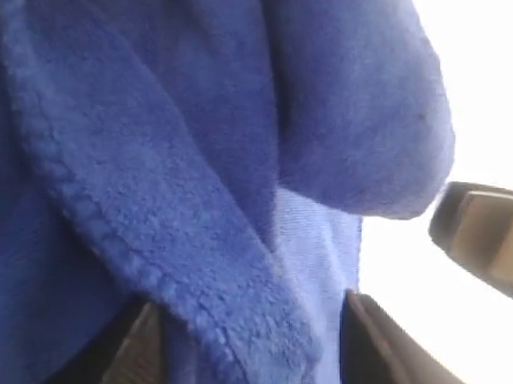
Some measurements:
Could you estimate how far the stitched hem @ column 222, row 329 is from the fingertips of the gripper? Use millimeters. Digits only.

7

